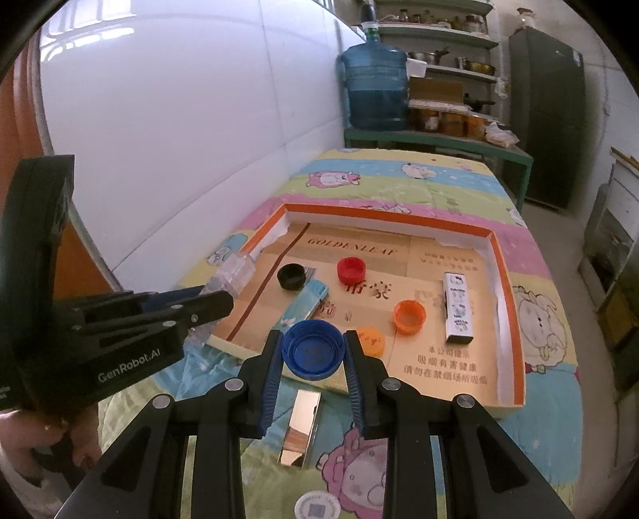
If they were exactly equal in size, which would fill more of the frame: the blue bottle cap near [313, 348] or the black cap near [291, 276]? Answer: The blue bottle cap
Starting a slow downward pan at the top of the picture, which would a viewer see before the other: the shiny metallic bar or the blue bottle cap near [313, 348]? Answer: The blue bottle cap
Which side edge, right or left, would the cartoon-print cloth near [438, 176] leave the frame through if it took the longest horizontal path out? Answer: Left
